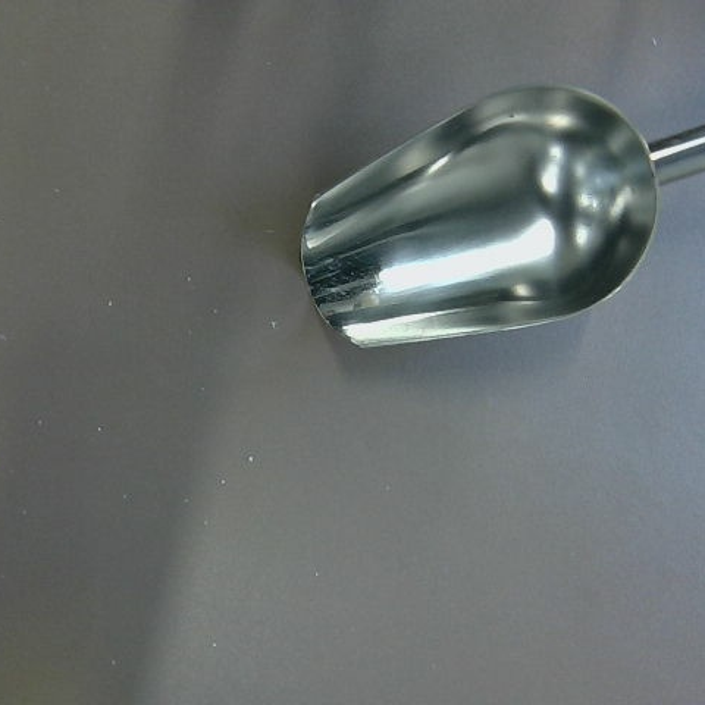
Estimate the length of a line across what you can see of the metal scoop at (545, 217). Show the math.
True span ≈ 9.7 cm
Edge pixels: (527, 89), (559, 317)
Apparent span = √((559 − 527)² + (317 − 89)²) = 230 px
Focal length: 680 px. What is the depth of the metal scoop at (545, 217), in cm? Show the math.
Depth = focal length × true span / apparent span = 680 × 9.7 / 230 = 28.7 cm
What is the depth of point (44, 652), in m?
0.311
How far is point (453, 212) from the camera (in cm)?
29.5
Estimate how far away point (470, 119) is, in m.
0.287
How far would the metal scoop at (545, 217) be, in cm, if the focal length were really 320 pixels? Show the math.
Depth = focal length × true span / apparent span = 320 × 9.7 / 230 = 13.5 cm
